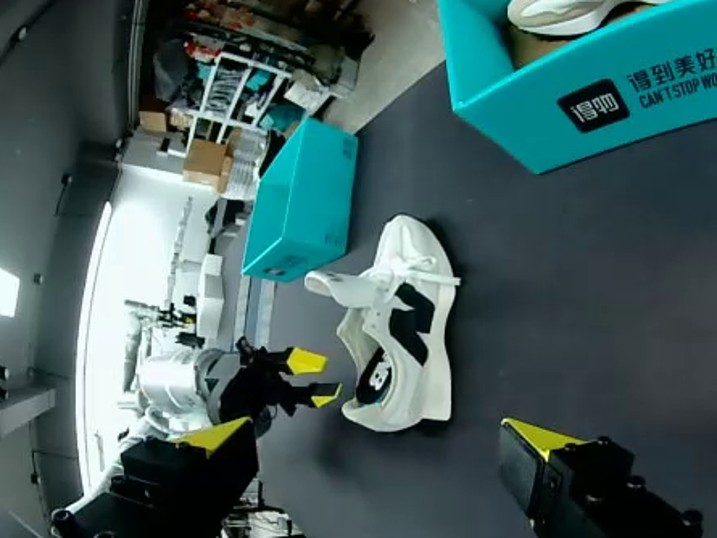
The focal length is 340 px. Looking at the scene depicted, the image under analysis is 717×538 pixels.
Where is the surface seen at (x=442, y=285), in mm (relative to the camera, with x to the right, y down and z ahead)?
(102, 20, 404)

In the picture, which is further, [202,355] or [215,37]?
[215,37]

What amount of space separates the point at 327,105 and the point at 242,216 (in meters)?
1.594

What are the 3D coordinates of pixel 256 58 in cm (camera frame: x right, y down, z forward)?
(-103.7, -213.3, 283.2)

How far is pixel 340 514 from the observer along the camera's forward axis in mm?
517

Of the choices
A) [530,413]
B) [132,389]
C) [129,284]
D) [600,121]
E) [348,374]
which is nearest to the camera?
[600,121]

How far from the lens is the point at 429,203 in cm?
49.8

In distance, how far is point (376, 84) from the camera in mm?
2662

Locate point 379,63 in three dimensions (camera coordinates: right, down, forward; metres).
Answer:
(0.165, -1.925, 2.741)

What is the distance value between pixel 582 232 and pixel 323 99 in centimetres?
361.4

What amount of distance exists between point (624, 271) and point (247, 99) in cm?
411.1

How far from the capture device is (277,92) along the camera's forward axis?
347.5 centimetres

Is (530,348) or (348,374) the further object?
(348,374)

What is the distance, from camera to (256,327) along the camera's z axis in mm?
1276

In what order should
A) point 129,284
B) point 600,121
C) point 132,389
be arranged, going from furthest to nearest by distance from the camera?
point 129,284, point 132,389, point 600,121

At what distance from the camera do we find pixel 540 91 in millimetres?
220

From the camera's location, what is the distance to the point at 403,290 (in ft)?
1.300

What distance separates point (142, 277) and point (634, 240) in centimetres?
503.3

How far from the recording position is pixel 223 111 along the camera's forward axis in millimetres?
3599

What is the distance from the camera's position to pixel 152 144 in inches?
172.23

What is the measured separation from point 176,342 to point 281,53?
3.438m

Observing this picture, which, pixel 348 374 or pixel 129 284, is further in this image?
pixel 129 284

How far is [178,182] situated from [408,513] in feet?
17.370
